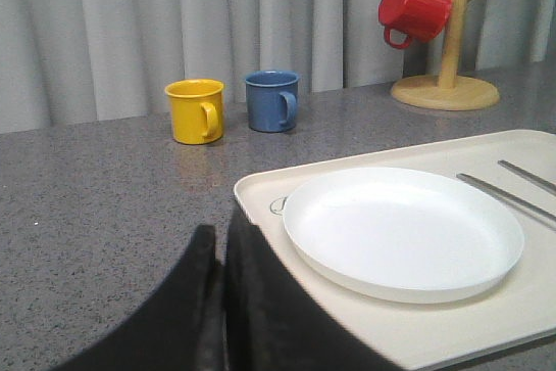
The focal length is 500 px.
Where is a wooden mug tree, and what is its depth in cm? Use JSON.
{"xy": [448, 91], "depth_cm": 75.0}
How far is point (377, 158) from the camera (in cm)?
55.3
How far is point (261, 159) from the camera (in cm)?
58.6
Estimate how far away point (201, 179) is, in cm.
54.8
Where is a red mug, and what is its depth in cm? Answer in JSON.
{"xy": [414, 9], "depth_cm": 67.4}
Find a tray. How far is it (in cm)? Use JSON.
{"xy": [425, 337], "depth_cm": 31.5}
